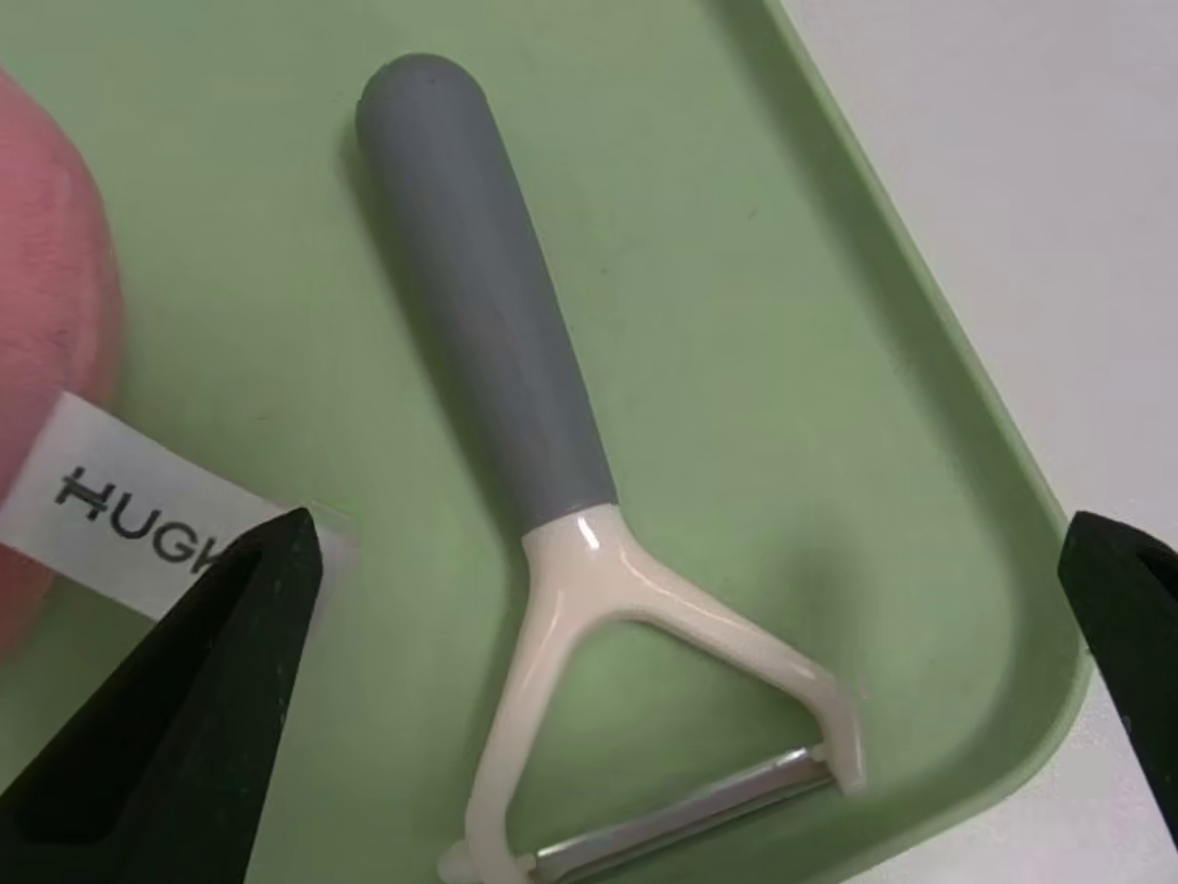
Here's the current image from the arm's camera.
Compared to the tray located at [829, 485], does the grey handle lie to the left or the right in this wrist-camera image? -> left
In the image, to move the tray located at [829, 485] to the grey handle, is the direction down or up? -> up
Is the width of the grey handle larger than 1 cm? (Y/N) -> Y
